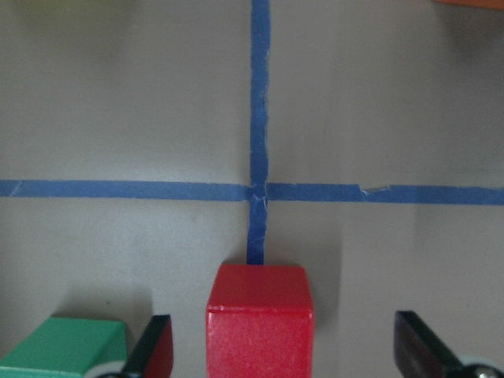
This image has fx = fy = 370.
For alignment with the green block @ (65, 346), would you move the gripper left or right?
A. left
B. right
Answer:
A
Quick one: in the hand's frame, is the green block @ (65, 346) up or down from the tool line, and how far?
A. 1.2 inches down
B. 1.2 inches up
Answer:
A
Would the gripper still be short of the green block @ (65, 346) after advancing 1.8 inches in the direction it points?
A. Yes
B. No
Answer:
B
